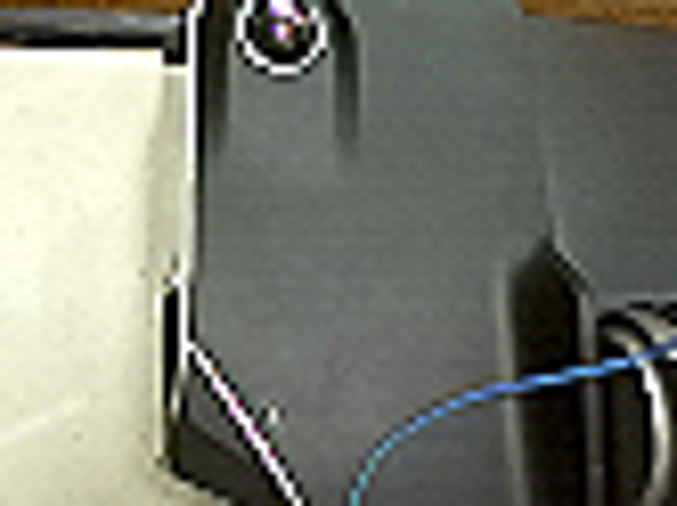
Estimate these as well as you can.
Depth of the spot at (199, 306) from the viewer? Use m. Answer in a sentence.

The camera sees the spot at (199, 306) at a depth of 0.431 metres.

Depth of the spot at (69, 395) from the viewer? Use m. Answer in a sentence.

The camera sees the spot at (69, 395) at a depth of 0.712 metres.

Depth of the spot at (362, 297) from the viewer? Use m. Answer in a sentence.

The camera sees the spot at (362, 297) at a depth of 0.440 metres.

Depth of the spot at (485, 297) from the viewer? Use m. Answer in a sentence.

The camera sees the spot at (485, 297) at a depth of 0.444 metres.

Depth of the spot at (411, 118) from the viewer? Use m. Answer in a sentence.

The camera sees the spot at (411, 118) at a depth of 0.478 metres.

Depth of the spot at (69, 257) from the viewer? Use m. Answer in a sentence.

The camera sees the spot at (69, 257) at a depth of 0.729 metres.

